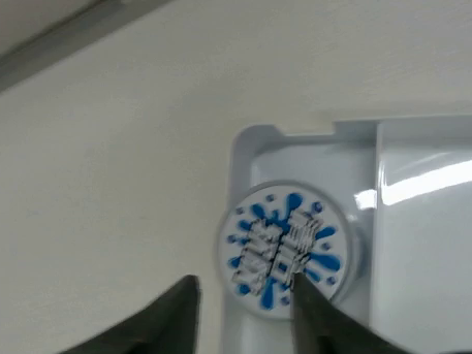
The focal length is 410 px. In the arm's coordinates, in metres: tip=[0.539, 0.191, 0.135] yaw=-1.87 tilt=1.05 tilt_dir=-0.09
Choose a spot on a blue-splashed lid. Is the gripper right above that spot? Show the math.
Blue-splashed lid: pixel (283, 246)
Spot straight below the gripper: (272, 283)
Gap right in the picture ≈ 0.006 m
Gap up in the picture ≈ 0.015 m
Picture right, in the arm's axes = (cos(yaw), sin(yaw)) = (cos(-1.87), sin(-1.87)) = (-0.295, -0.956)
Picture up, in the arm's axes = (-sin(yaw), cos(yaw)) = (0.956, -0.295)
Move = gap right · picture right + gap up · picture up = 0.006 · (-0.295, -0.956) + 0.015 · (0.956, -0.295) = (0.013, -0.010) m
Goal = tip + move = (0.539, 0.191) + (0.013, -0.010) = (0.552, 0.181) m
Length of the move = √(0.013² + (-0.010)²) = 0.016 m
Lined up (within 0.02 m)? 0.016 < 0.02, so yes
